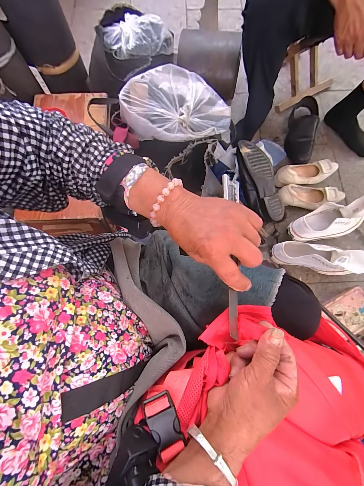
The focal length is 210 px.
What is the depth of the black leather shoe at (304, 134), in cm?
82.7
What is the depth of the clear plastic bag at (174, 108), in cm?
58.4
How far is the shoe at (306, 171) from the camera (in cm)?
77.9
